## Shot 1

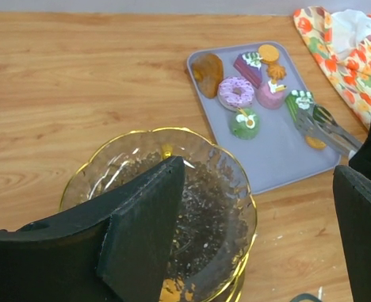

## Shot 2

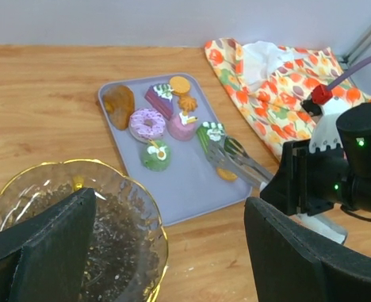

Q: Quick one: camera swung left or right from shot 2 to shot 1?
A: left
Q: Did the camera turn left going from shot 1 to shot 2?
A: no
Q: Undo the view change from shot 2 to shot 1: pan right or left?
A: right
